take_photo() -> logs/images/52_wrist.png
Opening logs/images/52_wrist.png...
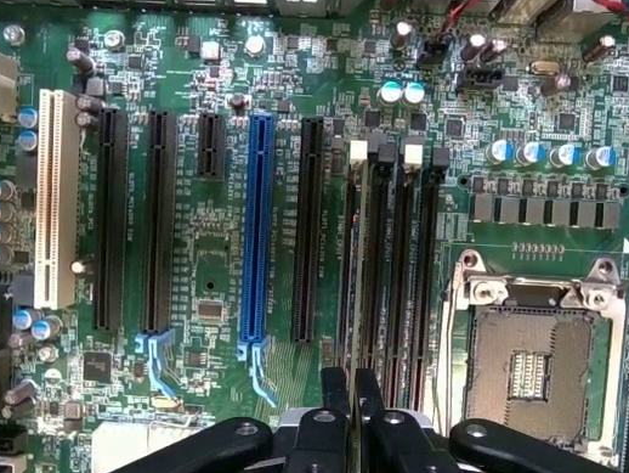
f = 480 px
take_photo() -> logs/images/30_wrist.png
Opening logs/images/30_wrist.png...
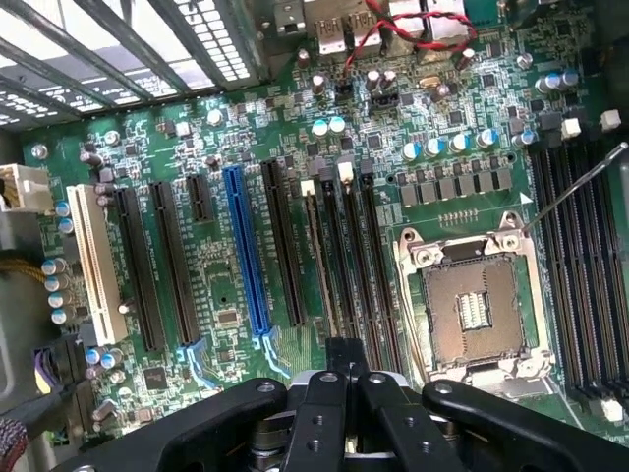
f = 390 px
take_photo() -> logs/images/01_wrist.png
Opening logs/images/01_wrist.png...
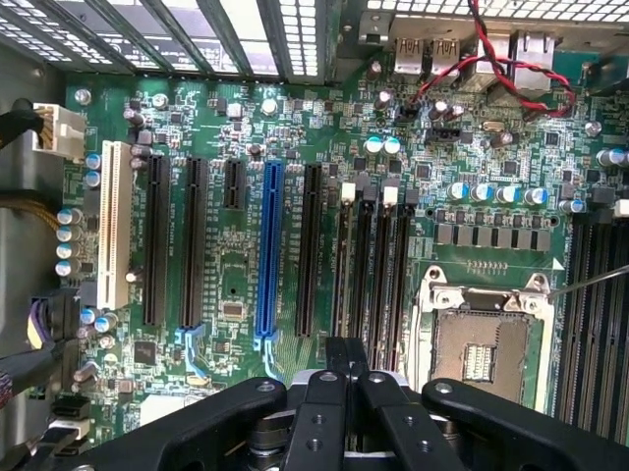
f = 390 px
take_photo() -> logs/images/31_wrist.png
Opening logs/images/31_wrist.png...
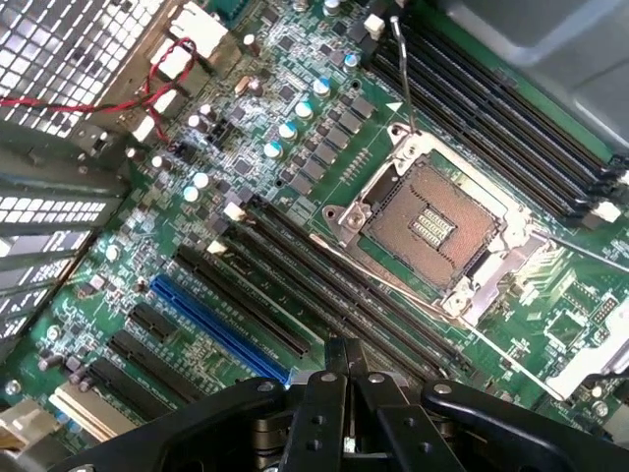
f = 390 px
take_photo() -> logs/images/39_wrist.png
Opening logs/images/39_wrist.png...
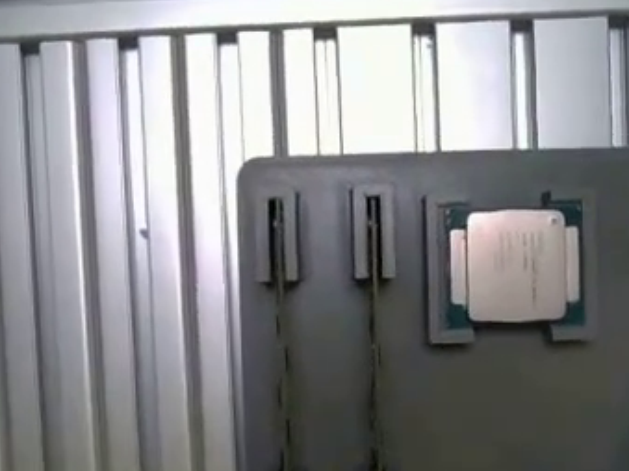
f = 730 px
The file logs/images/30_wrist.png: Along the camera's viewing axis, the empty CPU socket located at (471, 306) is 213 millimeters out.
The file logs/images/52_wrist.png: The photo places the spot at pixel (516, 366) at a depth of 199 millimeters.
